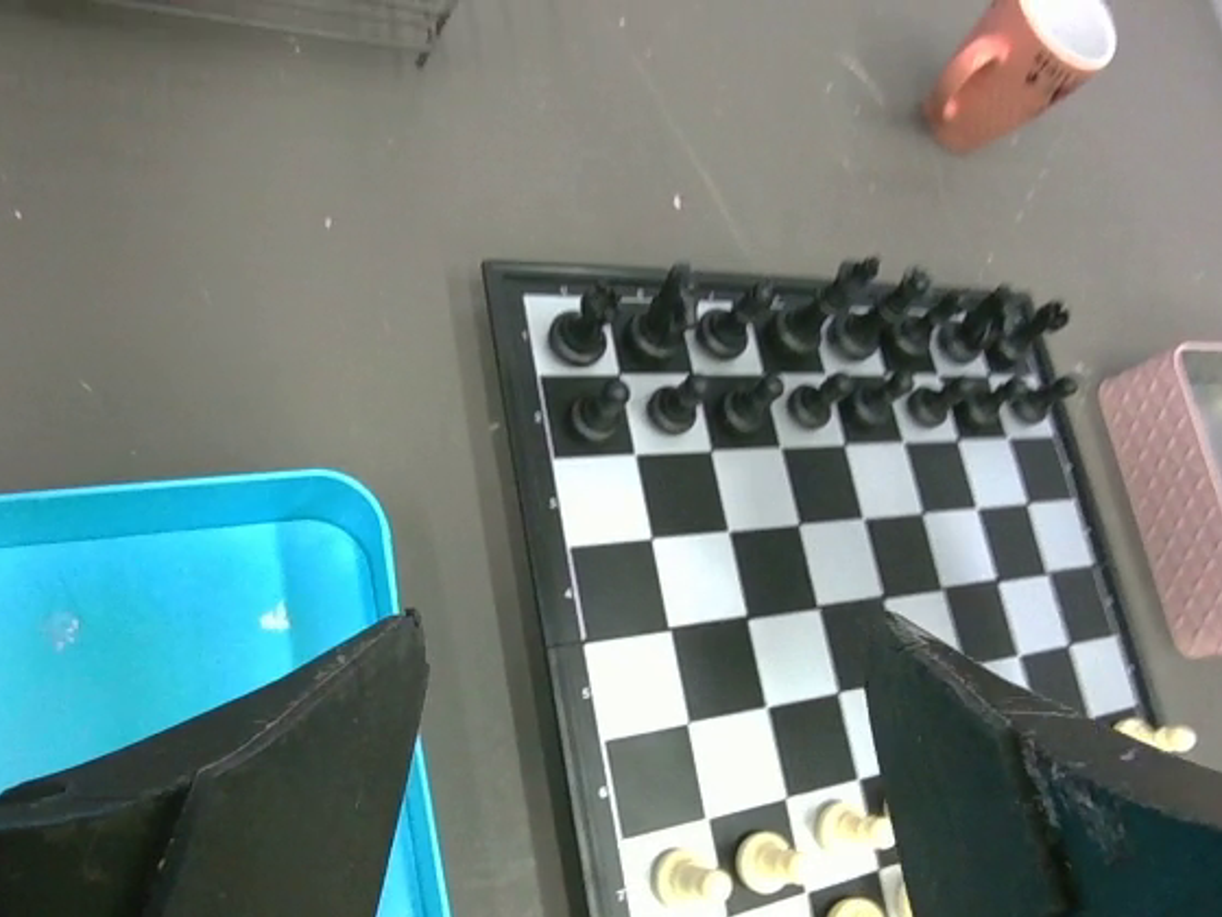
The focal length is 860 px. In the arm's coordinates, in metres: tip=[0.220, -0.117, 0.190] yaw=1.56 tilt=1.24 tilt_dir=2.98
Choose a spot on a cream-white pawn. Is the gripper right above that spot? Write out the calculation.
Cream-white pawn: at (684, 878)
Where the gripper would land: (445, 732)
Offset right in the picture: about 0.080 m
Offset up in the picture: about -0.048 m
Picture right, in the arm's axes = (cos(yaw), sin(yaw)) = (cos(1.56), sin(1.56)) = (0.011, 1.000)
Picture up, in the arm's axes = (-sin(yaw), cos(yaw)) = (-1.000, 0.011)
Move = offset right * picture right + offset up * picture up = 0.080 * (0.011, 1.000) + (-0.048) * (-1.000, 0.011) = (0.049, 0.079) m
Goal = tip + move = (0.220, -0.117) + (0.049, 0.079) = (0.269, -0.038) m
Length of the move = sqrt(0.049^2 + 0.079^2) = 0.093 m
Lined up (within 0.02 m)? 0.093 >= 0.02, so no
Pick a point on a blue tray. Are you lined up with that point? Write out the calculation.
Blue tray: at (180, 594)
Where the gripper would land: (445, 732)
Offset right in the picture: about -0.092 m
Offset up in the picture: about 0.040 m
Picture right, in the arm's axes = (cos(yaw), sin(yaw)) = (cos(1.56), sin(1.56)) = (0.011, 1.000)
Picture up, in the arm's axes = (-sin(yaw), cos(yaw)) = (-1.000, 0.011)
Move = offset right * picture right + offset up * picture up = -0.092 * (0.011, 1.000) + 0.040 * (-1.000, 0.011) = (-0.041, -0.092) m
Goal = tip + move = (0.220, -0.117) + (-0.041, -0.092) = (0.179, -0.209) m
Length of the move = sqrt((-0.041)^2 + (-0.092)^2) = 0.101 m
Lined up (within 0.02 m)? 0.101 >= 0.02, so no
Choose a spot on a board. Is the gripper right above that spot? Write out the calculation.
Board: at (714, 566)
Where the gripper would land: (445, 732)
Offset right in the picture: about 0.099 m
Offset up in the picture: about 0.068 m
Picture right, in the arm's axes = (cos(yaw), sin(yaw)) = (cos(1.56), sin(1.56)) = (0.011, 1.000)
Picture up, in the arm's axes = (-sin(yaw), cos(yaw)) = (-1.000, 0.011)
Move = offset right * picture right + offset up * picture up = 0.099 * (0.011, 1.000) + 0.068 * (-1.000, 0.011) = (-0.067, 0.100) m
Goal = tip + move = (0.220, -0.117) + (-0.067, 0.100) = (0.153, -0.017) m
Length of the move = sqrt((-0.067)^2 + 0.100^2) = 0.120 m
Lined up (within 0.02 m)? 0.120 >= 0.02, so no
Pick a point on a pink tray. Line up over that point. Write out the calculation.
Pink tray: at (1203, 453)
Where the gripper would land: (445, 732)
Offset right in the picture: about 0.377 m
Offset up in the picture: about 0.155 m
Picture right, in the arm's axes = (cos(yaw), sin(yaw)) = (cos(1.56), sin(1.56)) = (0.011, 1.000)
Picture up, in the arm's axes = (-sin(yaw), cos(yaw)) = (-1.000, 0.011)
Move = offset right * picture right + offset up * picture up = 0.377 * (0.011, 1.000) + 0.155 * (-1.000, 0.011) = (-0.151, 0.379) m
Goal = tip + move = (0.220, -0.117) + (-0.151, 0.379) = (0.069, 0.262) m
Length of the move = sqrt((-0.151)^2 + 0.379^2) = 0.408 m
Lined up to begin with (within 0.02 m)? 0.408 >= 0.02, so no
